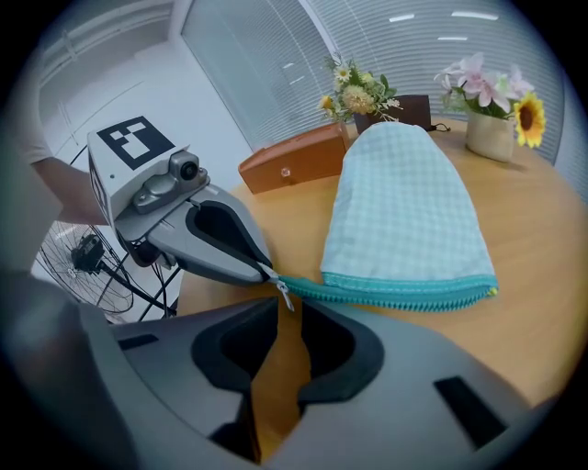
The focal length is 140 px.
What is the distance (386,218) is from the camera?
0.321ft

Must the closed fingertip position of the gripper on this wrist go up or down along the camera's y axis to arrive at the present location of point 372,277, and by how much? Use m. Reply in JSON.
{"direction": "up", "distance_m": 0.022}

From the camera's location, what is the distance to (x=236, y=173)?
1406mm

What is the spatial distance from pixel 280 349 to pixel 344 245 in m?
0.10

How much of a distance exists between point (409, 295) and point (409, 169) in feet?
0.36

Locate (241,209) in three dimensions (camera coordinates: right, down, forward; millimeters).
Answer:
(-56, -24, 144)

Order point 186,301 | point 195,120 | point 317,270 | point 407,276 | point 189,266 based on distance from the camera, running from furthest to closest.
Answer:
point 195,120 > point 186,301 > point 317,270 > point 189,266 > point 407,276

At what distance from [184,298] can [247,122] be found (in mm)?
1425

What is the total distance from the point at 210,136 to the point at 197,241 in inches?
61.63

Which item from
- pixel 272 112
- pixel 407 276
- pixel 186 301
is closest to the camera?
pixel 407 276

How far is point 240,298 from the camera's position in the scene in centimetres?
13.9

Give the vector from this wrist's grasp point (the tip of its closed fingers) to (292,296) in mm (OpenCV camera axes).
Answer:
(7, 9, 19)

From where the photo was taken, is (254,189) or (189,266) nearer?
(189,266)

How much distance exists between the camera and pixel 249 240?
0.13 m

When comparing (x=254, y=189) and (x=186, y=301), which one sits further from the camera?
(x=254, y=189)

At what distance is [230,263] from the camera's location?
10.3cm

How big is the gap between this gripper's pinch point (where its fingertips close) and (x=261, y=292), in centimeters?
3.8

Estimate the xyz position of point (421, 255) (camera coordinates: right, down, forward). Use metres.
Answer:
(0.091, 0.017, 0.077)

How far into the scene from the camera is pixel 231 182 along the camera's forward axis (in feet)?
4.68

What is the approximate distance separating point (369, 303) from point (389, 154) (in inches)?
5.59

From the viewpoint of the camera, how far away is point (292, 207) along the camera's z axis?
223mm

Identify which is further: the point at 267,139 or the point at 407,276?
the point at 267,139

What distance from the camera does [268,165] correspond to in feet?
0.89

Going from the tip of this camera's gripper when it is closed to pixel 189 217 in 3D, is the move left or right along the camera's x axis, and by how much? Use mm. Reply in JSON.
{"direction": "left", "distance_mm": 82}

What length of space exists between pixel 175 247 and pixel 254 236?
7.0 cm

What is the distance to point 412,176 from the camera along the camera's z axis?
10.0 centimetres

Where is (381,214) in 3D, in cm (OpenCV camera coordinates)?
(7.2, -1.4, 10.1)
